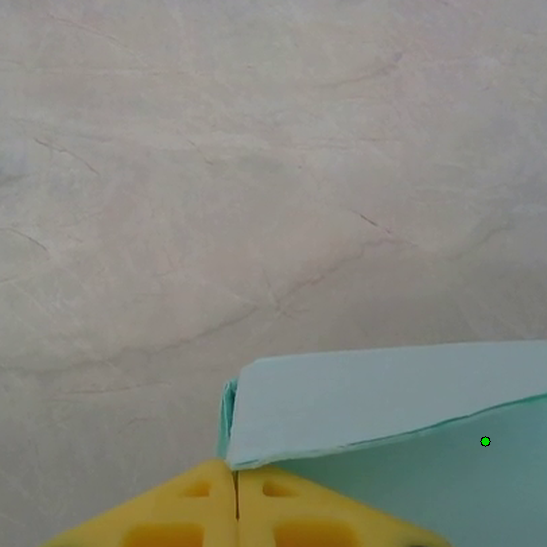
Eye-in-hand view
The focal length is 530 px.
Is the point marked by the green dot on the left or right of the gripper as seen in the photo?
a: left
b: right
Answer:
b
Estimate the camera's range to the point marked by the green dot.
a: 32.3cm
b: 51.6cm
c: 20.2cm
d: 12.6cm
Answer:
d
